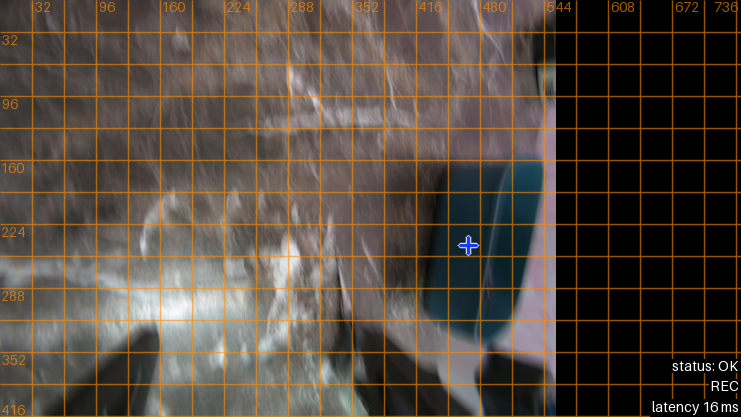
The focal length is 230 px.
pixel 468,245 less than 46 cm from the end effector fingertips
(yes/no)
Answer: Yes.
